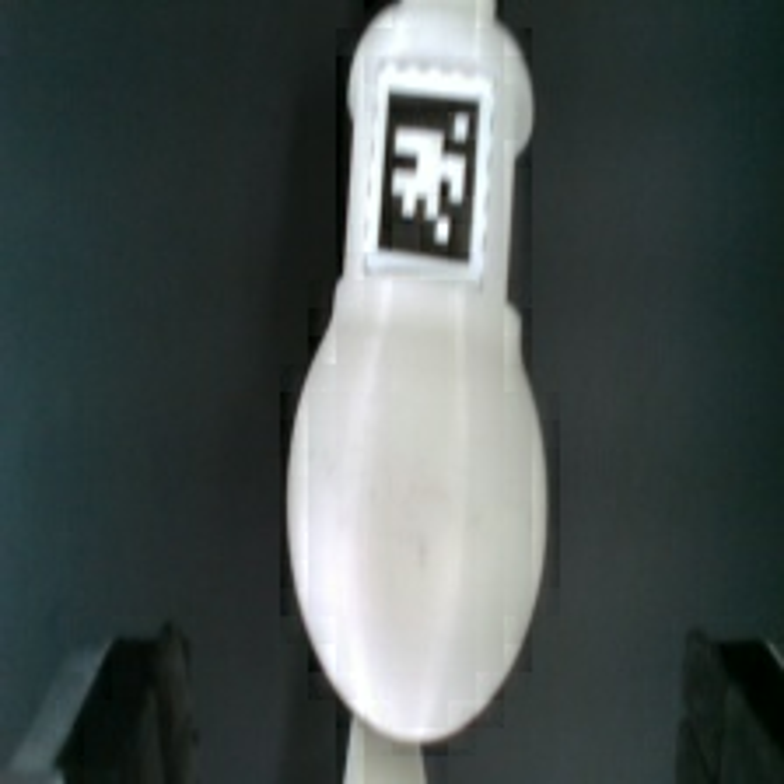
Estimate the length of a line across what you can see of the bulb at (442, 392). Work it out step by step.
True size ~ 4.9 cm
Endpoints: (302, 392), (530, 392)
Apparent size = 530 - 302 = 228 px
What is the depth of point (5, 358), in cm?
15.4
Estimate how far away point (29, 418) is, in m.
0.155
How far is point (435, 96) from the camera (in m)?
0.120
